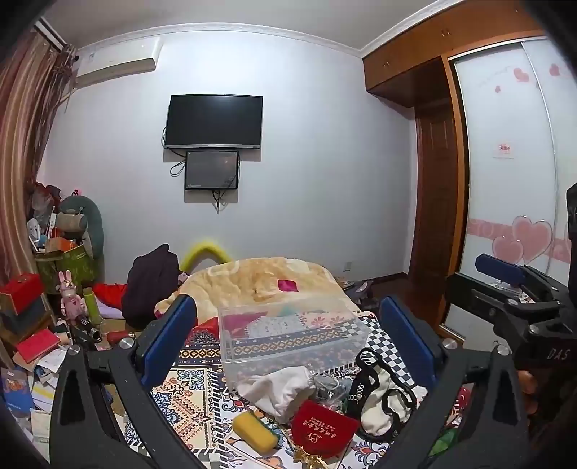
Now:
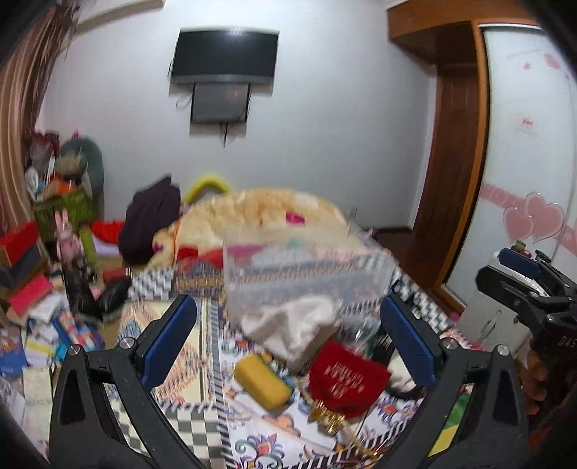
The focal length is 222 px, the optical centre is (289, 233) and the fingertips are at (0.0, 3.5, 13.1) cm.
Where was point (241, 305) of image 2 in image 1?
[236, 373]
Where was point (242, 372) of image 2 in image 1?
[238, 425]
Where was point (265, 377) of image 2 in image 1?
[258, 428]
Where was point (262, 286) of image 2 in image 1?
[255, 356]
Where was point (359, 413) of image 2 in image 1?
[334, 454]
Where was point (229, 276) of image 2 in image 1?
[225, 347]
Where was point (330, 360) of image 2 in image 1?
[308, 415]
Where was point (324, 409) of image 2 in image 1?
[303, 452]
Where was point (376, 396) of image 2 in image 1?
[347, 441]
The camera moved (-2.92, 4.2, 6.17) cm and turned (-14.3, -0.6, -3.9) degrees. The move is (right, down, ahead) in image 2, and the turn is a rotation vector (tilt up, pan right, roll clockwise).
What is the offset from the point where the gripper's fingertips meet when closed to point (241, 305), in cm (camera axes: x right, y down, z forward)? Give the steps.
Same point in image 1: (236, 373)
Lens distortion: too large to triangulate
Depth ≈ 26.1 cm
Right of the camera ≈ -6.0 cm
Down from the camera ≈ 9.0 cm
Offset = (right, down, depth) - fingertips = (-6.0, 9.0, 26.1) - (0.0, 3.5, 13.1) = (-6.0, 5.5, 13.0) cm
Would the fingertips close on that exact spot? no
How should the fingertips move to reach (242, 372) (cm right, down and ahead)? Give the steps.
Same point in image 1: (238, 425)
Lens distortion: too large to triangulate
Depth ≈ 18.9 cm
Right of the camera ≈ -4.7 cm
Down from the camera ≈ 14.1 cm
Offset = (right, down, depth) - fingertips = (-4.7, 14.1, 18.9) - (0.0, 3.5, 13.1) = (-4.7, 10.6, 5.8) cm
Would the fingertips close on that exact spot? no
